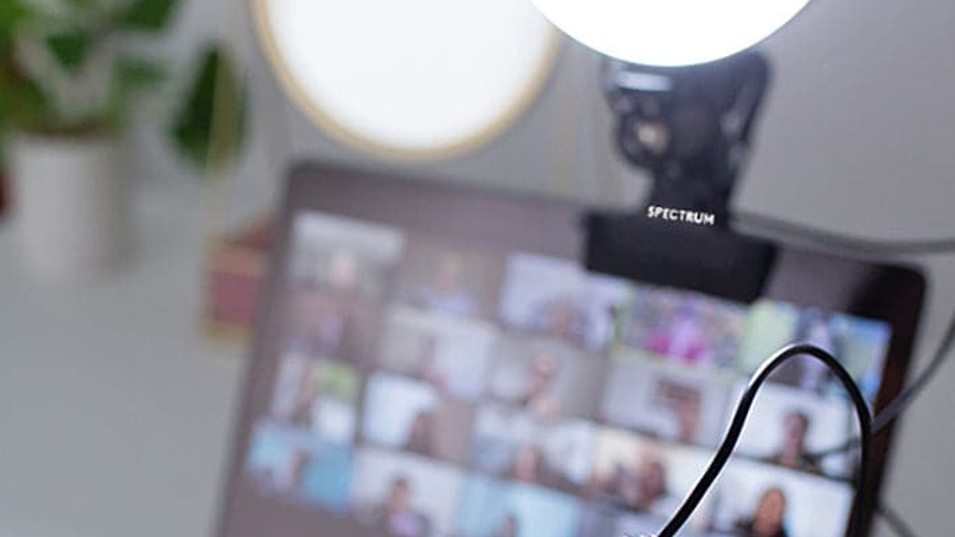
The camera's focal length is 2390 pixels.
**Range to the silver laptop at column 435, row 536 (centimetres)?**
98.5

